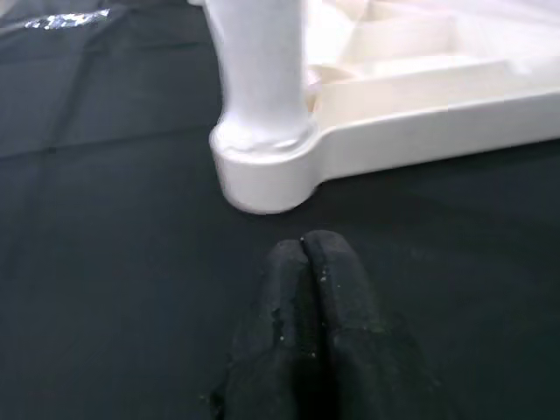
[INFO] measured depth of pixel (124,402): 15.6 cm
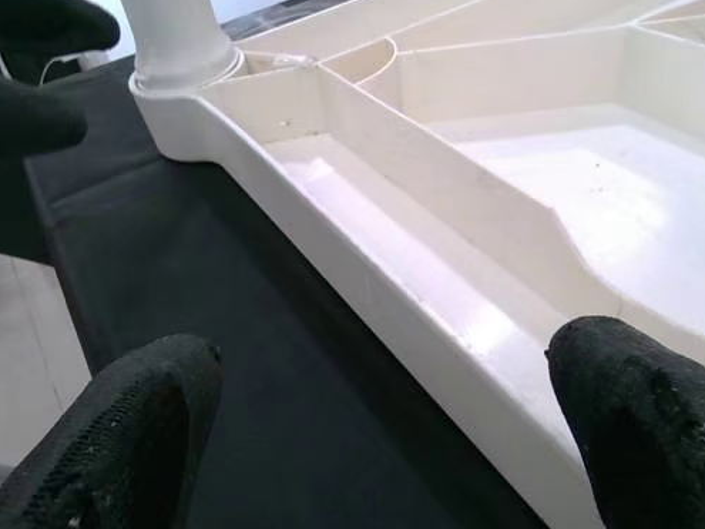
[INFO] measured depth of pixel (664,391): 7.1 cm
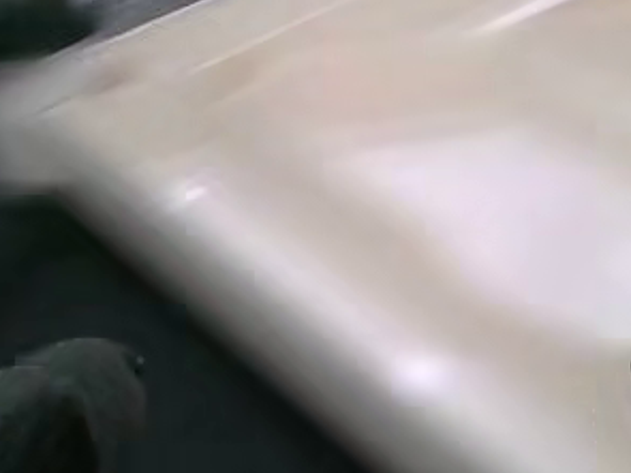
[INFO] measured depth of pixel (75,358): 9.2 cm
